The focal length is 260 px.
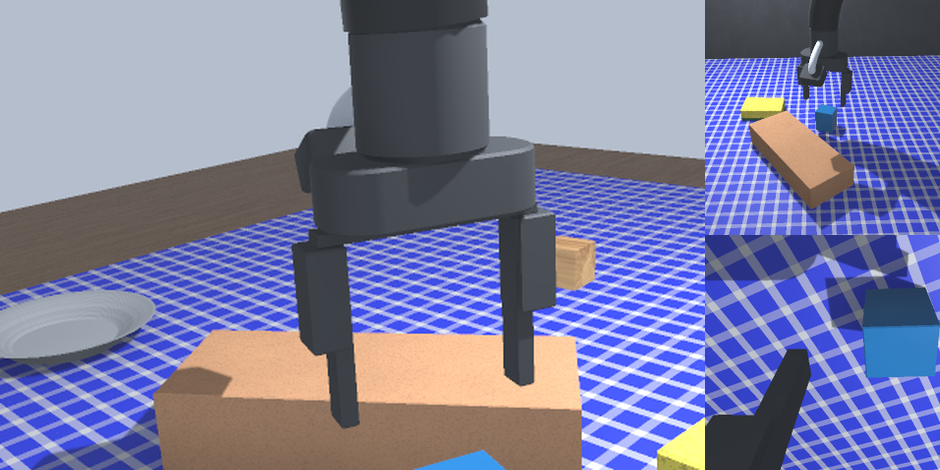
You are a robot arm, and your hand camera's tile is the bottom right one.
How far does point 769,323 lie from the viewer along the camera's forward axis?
8.80 inches

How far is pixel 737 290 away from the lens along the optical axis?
0.688ft

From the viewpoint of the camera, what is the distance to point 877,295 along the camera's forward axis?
0.177 meters

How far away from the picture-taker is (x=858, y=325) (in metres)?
0.210

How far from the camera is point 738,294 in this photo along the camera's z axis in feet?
0.696

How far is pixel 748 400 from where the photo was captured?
286mm
